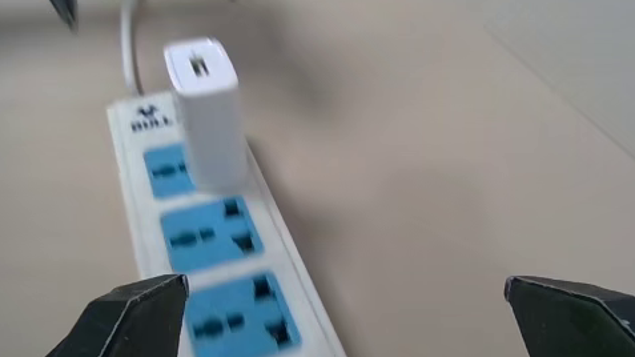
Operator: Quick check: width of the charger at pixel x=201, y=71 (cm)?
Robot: 2.2 cm
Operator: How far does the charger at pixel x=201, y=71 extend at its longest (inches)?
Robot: 2.5 in
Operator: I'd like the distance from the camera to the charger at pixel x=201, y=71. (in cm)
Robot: 20.0 cm
